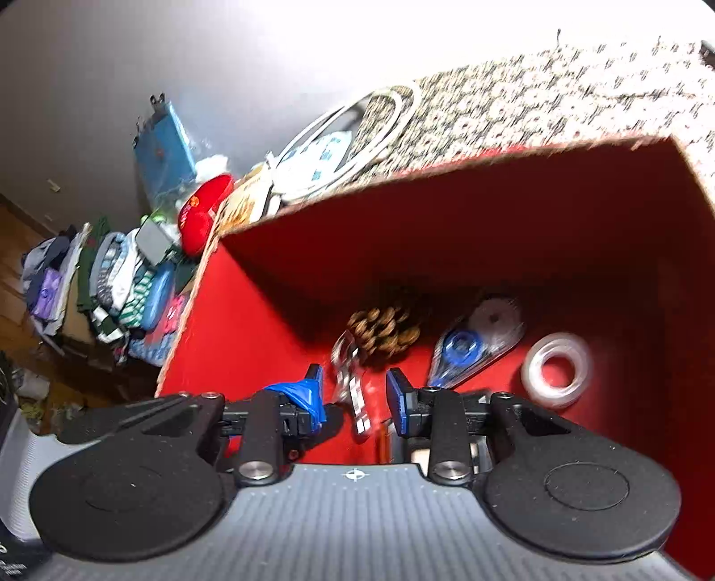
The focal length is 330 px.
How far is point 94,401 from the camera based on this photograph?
1539 mm

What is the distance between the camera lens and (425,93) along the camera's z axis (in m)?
0.411

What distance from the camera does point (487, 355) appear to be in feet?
0.651

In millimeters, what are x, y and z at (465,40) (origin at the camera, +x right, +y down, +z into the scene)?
(159, -365, 363)

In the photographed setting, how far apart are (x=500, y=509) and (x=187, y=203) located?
0.657m

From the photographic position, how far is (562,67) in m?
0.291

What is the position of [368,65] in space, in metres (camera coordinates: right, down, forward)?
(0.020, -0.364, 0.445)

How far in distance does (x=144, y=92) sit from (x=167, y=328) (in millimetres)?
528

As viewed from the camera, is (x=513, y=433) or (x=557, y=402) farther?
(x=557, y=402)

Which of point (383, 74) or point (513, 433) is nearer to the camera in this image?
point (513, 433)

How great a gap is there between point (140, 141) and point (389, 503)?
2.931 feet

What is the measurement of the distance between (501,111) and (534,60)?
138 mm

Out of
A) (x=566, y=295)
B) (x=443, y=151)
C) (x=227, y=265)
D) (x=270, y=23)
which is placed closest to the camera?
(x=566, y=295)

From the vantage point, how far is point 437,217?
0.164 m

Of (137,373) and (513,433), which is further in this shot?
(137,373)

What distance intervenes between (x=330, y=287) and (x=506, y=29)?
43.8cm

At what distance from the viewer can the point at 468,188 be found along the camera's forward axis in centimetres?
14.3

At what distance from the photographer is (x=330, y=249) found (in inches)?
8.34

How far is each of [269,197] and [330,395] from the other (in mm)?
305

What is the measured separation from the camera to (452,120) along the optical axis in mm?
348

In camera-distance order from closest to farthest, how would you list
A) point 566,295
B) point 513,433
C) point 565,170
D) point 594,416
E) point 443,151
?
point 513,433, point 565,170, point 594,416, point 566,295, point 443,151

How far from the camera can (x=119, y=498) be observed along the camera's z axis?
0.127ft

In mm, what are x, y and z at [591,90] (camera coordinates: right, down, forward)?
(263, -225, 250)
